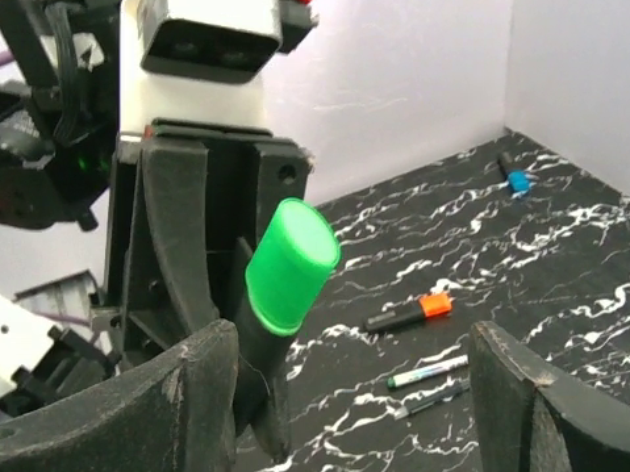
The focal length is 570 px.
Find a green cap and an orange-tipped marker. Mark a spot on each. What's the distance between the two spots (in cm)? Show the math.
Green cap: pixel (295, 258), depth ≈ 15.8 cm
Orange-tipped marker: pixel (430, 305), depth ≈ 68.3 cm
Difference across the image ≈ 9.8 cm
Depth difference = 68.3 - 15.8 = 52.5 cm
Straight-line distance = √(difference across the image² + depth difference²) = √(9.8² + 52.5²) = 53.4 cm
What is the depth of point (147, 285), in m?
0.224
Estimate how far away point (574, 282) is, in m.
0.724
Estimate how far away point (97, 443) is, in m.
0.076
